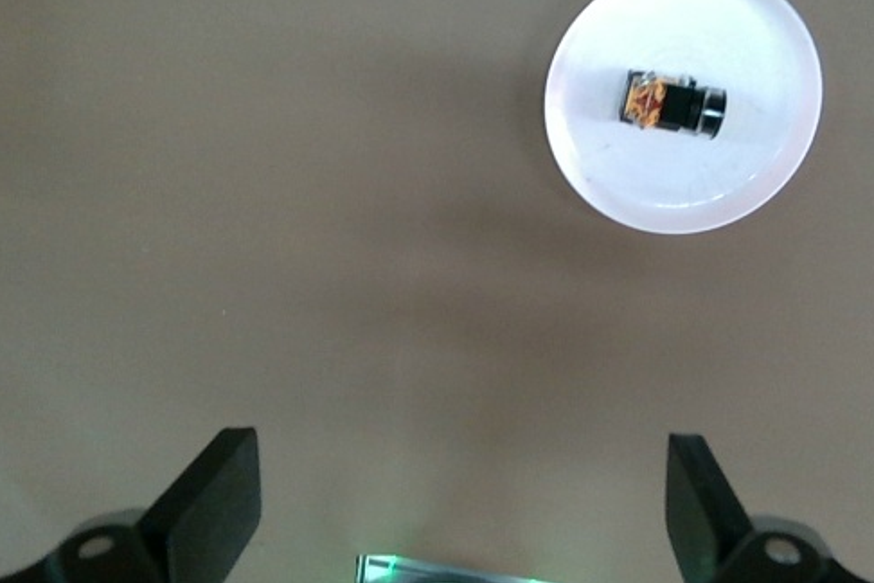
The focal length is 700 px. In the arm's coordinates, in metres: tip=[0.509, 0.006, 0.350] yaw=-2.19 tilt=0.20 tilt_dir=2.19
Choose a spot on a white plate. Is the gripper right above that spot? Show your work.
White plate: pixel (704, 22)
Where the gripper would land: (528, 130)
Error right in the picture ≈ 0.117 m
Error up in the picture ≈ 0.076 m
Picture right, in the arm's axes = (cos(yaw), sin(yaw)) = (cos(-2.19), sin(-2.19)) = (-0.580, -0.814)
Picture up, in the arm's axes = (-sin(yaw), cos(yaw)) = (0.814, -0.580)
Move = error right × picture right + error up × picture up = 0.117 × (-0.580, -0.814) + 0.076 × (0.814, -0.580) = (-0.006, -0.139) m
New position = tip + move = (0.509, 0.006) + (-0.006, -0.139) = (0.503, -0.133) m
Distance to move = √((-0.006)² + (-0.139)²) = 0.139 m
Lined up (within 0.02 m)? 0.139 ≥ 0.02, so no
